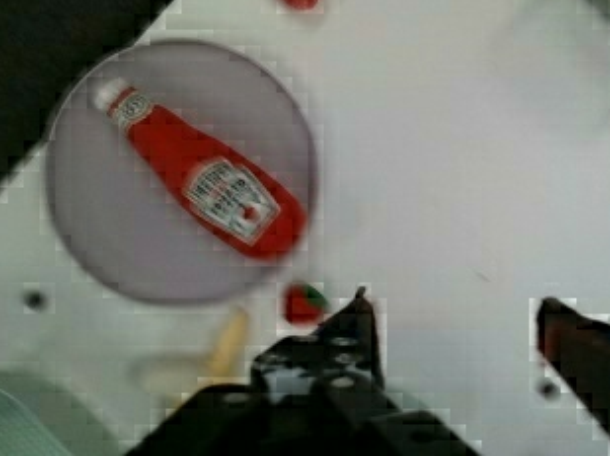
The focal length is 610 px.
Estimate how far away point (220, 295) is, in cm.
50.4
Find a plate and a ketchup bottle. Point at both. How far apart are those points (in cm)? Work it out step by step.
Plate: at (99, 228), depth ~ 50.1 cm
Ketchup bottle: at (200, 184), depth ~ 46.9 cm
Difference in the image plane ~ 9.6 cm
Depth difference = 50.1 - 46.9 = 3.2 cm
Straight-line distance = sqrt(difference in the image plane**2 + depth difference**2) = sqrt(9.6**2 + 3.2**2) = 10.1 cm
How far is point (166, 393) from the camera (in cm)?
50.4
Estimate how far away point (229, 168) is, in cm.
47.3
